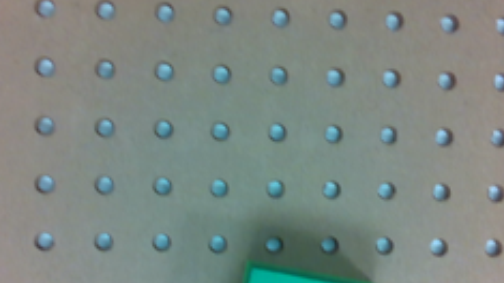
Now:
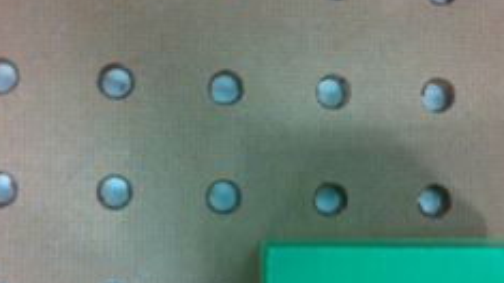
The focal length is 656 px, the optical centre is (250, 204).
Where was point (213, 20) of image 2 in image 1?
[212, 153]
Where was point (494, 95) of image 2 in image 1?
[361, 190]
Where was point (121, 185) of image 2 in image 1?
[164, 238]
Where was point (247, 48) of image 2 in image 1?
[230, 167]
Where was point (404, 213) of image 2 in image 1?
[313, 252]
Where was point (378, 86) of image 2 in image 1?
[299, 186]
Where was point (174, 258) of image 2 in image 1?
[192, 276]
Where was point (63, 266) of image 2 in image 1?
[135, 280]
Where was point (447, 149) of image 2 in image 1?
[336, 218]
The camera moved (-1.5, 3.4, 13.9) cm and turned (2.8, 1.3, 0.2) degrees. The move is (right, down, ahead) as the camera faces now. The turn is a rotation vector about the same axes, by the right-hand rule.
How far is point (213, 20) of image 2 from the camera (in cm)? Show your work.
Same point in image 1: (212, 153)
Lens distortion: small
With the camera's turn undone = (212, 153) rotated by (-2.8, -1.3, -0.2) degrees = (197, 185)
Parallax in y = 185 - 20 = 165 px
Pixels from centre = 185 - 204 = -19 px
Depth = (focal length * move down - pixels from centre * move ahead) / parallax = (656 * 3.4 - (-19) * 13.9) / 165 = (2230.4 - (-264.1)) / 165 = 2494.5 / 165 = 15.1 cm
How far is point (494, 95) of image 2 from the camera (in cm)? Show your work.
Same point in image 1: (361, 190)
Lens distortion: small
With the camera's turn undone = (361, 190) rotated by (-2.8, -1.3, -0.2) degrees = (346, 222)
Parallax in x = 346 - 494 = -148 px
Pixels from centre = 346 - 250 = 96 px
Depth = (focal length * move right - pixels from centre * move ahead) / parallax = (656 * (-1.5) - 96 * 13.9) / (-148) = (-984 - 1334.4) / (-148) = -2318.4 / (-148) = 15.7 cm
